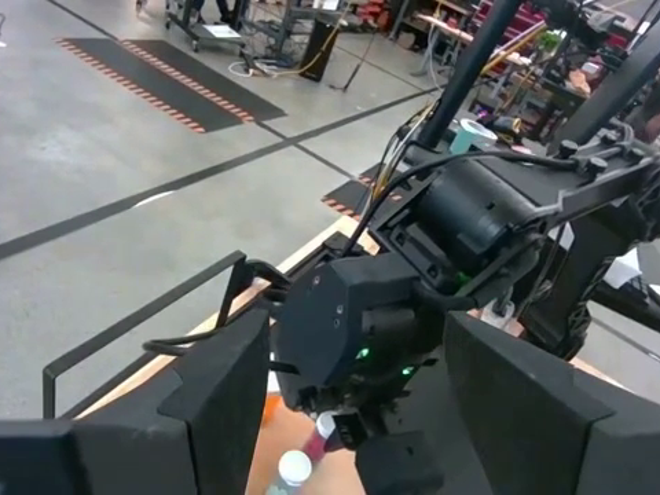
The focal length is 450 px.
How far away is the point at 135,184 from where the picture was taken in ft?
7.01

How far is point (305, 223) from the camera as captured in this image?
240.7 centimetres

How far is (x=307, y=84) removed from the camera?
420.1cm

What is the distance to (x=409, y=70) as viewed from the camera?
5.63 m

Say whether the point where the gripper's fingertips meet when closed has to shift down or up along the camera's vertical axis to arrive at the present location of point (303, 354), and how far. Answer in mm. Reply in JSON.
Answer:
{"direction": "down", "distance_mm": 44}

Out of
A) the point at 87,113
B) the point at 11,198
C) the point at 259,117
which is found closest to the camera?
the point at 11,198

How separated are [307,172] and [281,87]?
141.2 cm

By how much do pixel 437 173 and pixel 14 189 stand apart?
208.3cm

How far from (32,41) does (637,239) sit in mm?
3670

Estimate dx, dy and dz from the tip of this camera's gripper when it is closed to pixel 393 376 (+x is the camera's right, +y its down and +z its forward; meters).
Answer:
(0.037, 0.069, 0.198)

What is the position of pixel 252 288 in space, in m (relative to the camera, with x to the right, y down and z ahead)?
(-0.115, 0.060, 0.654)

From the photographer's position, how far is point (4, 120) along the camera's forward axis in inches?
85.46

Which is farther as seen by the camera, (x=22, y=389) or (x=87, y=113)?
(x=87, y=113)

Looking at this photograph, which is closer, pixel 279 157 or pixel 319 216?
pixel 319 216

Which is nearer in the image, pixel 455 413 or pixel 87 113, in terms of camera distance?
pixel 455 413

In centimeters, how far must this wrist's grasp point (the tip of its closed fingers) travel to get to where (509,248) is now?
17.6

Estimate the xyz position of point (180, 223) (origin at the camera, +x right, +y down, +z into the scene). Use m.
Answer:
(-0.689, -0.111, 2.037)

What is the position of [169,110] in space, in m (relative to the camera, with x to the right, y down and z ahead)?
(-1.042, -0.889, 2.867)

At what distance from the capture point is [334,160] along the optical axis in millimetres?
3162

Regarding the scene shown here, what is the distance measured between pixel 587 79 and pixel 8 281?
3.87m

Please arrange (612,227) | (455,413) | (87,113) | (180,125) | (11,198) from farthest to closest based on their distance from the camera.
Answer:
(180,125) > (87,113) > (11,198) > (455,413) > (612,227)

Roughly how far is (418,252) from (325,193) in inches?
98.03

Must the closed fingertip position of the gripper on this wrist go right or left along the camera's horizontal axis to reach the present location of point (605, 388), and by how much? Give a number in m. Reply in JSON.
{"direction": "right", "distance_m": 0.034}

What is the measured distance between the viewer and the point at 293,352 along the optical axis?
0.27 m

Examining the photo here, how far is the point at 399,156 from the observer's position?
102.4 cm

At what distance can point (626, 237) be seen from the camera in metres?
0.43

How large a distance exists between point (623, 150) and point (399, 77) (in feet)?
17.76
